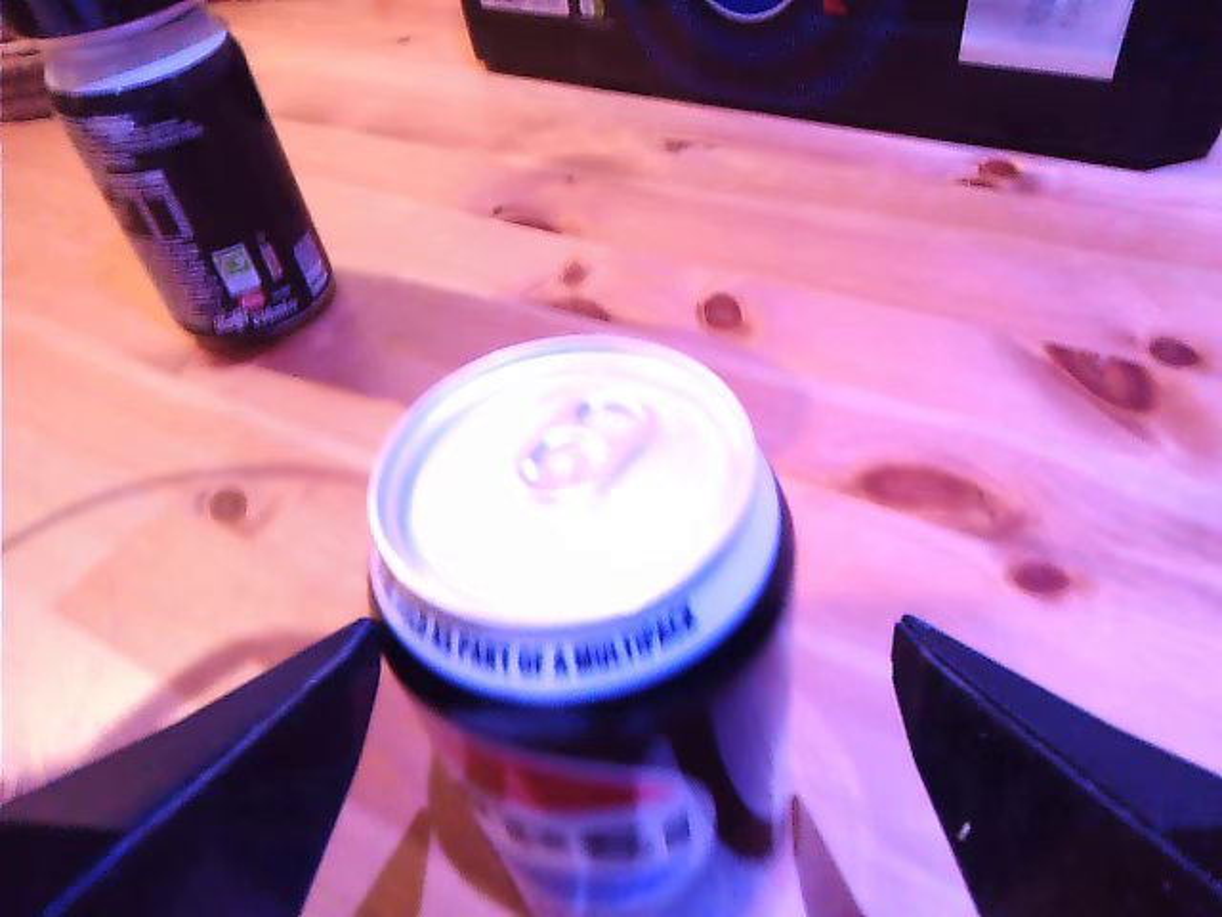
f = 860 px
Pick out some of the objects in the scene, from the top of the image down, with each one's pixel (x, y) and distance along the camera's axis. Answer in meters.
1. black box: [1121, 83]; 0.345 m
2. black spray can: [161, 104]; 0.280 m
3. black soda can: [583, 556]; 0.104 m

